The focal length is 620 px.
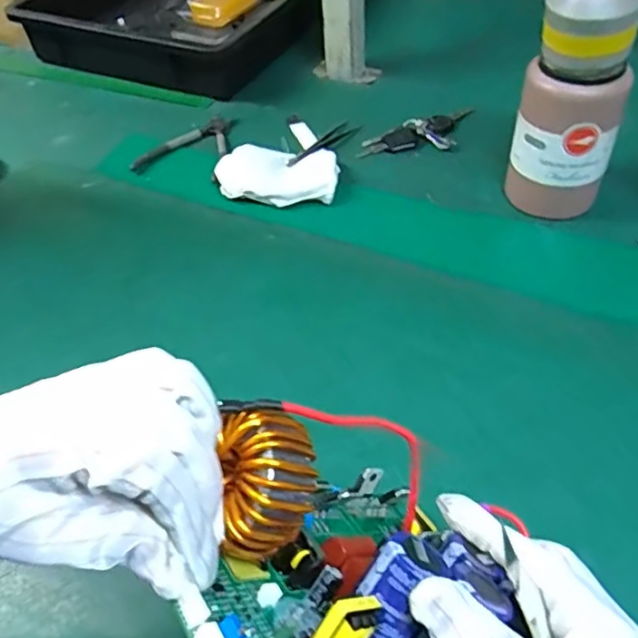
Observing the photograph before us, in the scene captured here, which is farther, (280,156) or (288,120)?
(288,120)

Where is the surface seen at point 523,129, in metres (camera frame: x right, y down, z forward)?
(0.188, -0.175, 0.568)

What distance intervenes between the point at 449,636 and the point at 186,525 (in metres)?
0.111

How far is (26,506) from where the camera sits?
8.71 inches

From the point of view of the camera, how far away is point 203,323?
55.0 centimetres

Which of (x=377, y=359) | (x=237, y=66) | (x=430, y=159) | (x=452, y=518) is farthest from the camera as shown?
(x=237, y=66)

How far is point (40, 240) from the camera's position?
2.083 ft

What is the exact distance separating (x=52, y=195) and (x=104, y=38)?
270 mm

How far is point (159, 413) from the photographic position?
0.806 feet

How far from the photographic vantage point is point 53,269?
0.610 meters

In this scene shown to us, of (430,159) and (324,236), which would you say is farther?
(430,159)

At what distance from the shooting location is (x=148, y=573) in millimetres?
232

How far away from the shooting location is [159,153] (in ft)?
2.367

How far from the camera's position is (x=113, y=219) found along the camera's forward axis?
649 mm

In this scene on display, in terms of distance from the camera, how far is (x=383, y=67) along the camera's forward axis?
84.8cm

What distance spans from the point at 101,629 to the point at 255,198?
1.369 ft

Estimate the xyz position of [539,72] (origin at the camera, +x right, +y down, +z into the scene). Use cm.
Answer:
(19.4, -21.7, 54.2)

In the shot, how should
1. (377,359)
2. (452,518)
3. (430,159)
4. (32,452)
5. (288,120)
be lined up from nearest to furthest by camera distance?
(32,452) < (452,518) < (377,359) < (430,159) < (288,120)

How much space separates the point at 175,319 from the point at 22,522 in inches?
13.57

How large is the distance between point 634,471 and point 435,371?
153mm

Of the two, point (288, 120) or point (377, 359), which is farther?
point (288, 120)

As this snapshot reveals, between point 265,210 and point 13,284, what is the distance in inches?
10.18

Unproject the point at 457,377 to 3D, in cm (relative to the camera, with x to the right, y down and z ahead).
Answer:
(10.7, 4.5, 47.8)
